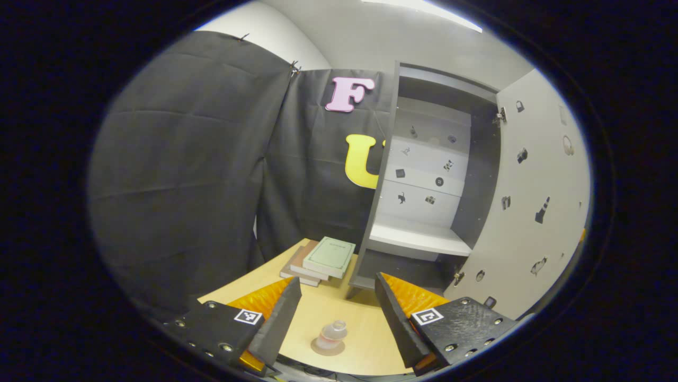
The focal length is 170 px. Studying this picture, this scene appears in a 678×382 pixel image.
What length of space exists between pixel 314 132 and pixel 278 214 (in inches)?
24.82

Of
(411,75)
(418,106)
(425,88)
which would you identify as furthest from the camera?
(418,106)

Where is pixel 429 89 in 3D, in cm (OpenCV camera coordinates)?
(34.6, -44.8, 45.1)

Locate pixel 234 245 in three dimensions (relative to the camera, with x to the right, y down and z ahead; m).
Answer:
(-0.655, 0.370, 0.885)

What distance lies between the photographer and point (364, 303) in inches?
21.58

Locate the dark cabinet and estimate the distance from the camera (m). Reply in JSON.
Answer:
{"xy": [424, 201], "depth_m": 0.687}

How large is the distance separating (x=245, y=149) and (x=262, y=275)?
777mm

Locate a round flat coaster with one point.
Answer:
(338, 348)

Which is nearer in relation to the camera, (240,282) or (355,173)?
(240,282)

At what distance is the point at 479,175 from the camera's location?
47.3 cm

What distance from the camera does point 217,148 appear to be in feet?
2.323

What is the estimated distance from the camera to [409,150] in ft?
2.254

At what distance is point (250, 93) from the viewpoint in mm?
767

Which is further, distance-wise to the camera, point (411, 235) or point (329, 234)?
point (329, 234)

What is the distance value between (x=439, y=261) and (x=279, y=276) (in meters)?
0.730

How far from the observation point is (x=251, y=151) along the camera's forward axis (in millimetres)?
905

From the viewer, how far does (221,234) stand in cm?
79.9

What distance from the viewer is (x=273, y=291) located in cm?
10.8

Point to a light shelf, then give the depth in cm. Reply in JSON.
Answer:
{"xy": [418, 239], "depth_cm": 48.9}

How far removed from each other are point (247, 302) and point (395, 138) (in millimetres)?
791
